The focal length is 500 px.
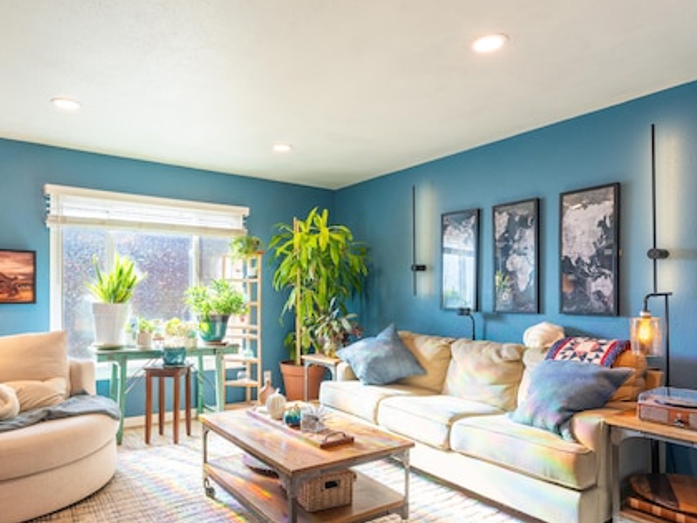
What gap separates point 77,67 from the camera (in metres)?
2.67

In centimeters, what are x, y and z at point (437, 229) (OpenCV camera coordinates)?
(79, -27, 461)

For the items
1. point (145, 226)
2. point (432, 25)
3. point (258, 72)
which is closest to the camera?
point (432, 25)

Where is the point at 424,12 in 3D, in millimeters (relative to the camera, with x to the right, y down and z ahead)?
(315, -1060, 2245)

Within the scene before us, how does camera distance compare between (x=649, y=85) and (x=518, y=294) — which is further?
(x=518, y=294)

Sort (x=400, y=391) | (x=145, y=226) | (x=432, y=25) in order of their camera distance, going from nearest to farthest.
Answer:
(x=432, y=25) → (x=400, y=391) → (x=145, y=226)

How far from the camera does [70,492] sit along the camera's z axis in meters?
2.59

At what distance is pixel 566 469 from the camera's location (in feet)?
7.77

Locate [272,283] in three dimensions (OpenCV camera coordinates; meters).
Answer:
(-0.83, 0.24, 5.33)

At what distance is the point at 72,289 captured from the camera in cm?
416

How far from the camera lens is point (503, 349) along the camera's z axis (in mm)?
3548

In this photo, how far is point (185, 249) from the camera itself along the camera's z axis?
4.84 m

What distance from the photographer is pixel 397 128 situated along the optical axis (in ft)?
12.5

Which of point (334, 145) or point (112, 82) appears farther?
point (334, 145)

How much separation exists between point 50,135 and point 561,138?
381 centimetres

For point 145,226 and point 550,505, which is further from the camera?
point 145,226

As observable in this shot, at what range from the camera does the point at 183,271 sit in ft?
15.8

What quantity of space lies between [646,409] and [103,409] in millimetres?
2962

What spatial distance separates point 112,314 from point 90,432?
123 centimetres

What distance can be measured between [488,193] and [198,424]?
3.20 metres

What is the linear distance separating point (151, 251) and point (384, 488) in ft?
10.5

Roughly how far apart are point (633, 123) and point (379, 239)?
2510mm

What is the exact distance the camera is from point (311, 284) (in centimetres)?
491
